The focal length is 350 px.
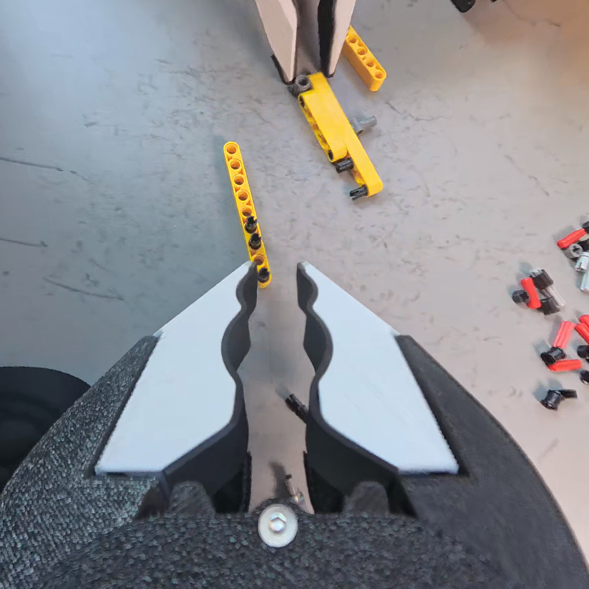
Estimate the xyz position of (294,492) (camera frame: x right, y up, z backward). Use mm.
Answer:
(0, -87, -150)

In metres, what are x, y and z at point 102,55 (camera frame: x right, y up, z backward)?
(-0.096, 0.119, -0.173)

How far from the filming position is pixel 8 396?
124mm

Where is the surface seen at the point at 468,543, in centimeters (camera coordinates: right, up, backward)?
(2.7, -3.8, -5.4)

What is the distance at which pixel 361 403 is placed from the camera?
0.076 meters

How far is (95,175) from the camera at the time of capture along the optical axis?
6.38 inches

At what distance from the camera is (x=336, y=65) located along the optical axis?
185mm

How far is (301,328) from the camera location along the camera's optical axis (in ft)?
0.544

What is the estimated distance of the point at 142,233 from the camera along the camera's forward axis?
0.161 metres

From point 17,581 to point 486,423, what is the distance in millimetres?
84

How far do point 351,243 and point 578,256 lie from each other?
12.6 centimetres

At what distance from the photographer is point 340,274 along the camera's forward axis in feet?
0.571

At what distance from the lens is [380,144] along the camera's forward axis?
0.191 meters

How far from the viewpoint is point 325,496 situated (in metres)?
0.152

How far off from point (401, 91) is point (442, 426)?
192 millimetres

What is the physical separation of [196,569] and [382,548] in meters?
0.026

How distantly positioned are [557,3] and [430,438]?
0.300 m
